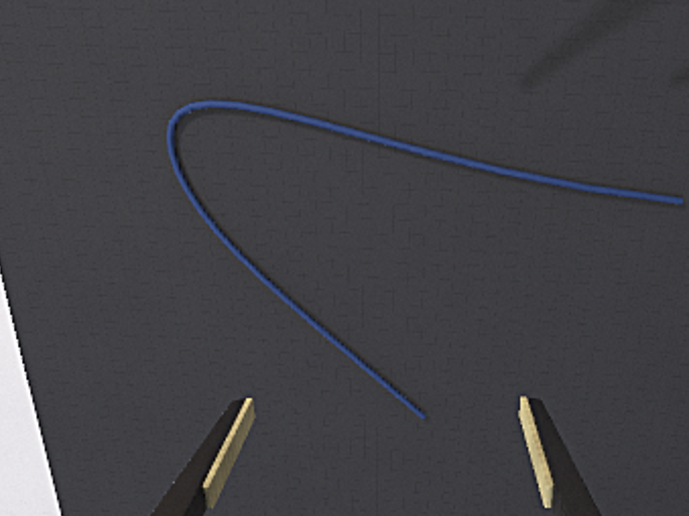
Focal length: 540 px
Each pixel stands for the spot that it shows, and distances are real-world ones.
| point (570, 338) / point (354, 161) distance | 175 millimetres |
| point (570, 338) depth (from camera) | 333 millimetres |
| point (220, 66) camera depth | 306 millimetres |
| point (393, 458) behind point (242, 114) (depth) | 69 millimetres |
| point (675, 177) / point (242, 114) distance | 248 millimetres |
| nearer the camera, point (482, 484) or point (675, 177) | point (675, 177) |
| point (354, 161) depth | 313 millimetres |
